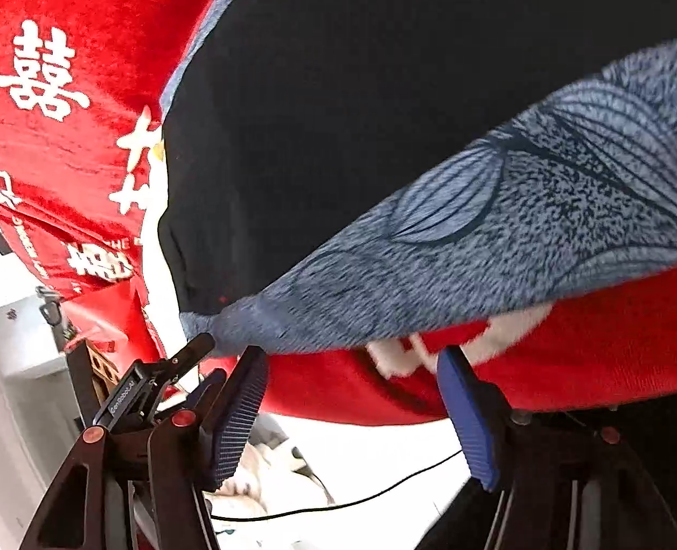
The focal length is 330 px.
Q1. What distance is the spot at (252, 9) from the camera at?
A1. 16.9 centimetres.

Q2. what depth is the spot at (69, 262) at
A2. 96.6 centimetres.

Q3. From the camera, how far is the spot at (250, 30)?
A3. 16.8 centimetres.

Q4. Say the depth of the spot at (87, 141).
A4. 45.8 centimetres.

Q5. Quick one: depth of the spot at (167, 510)?
A5. 4.6 centimetres.

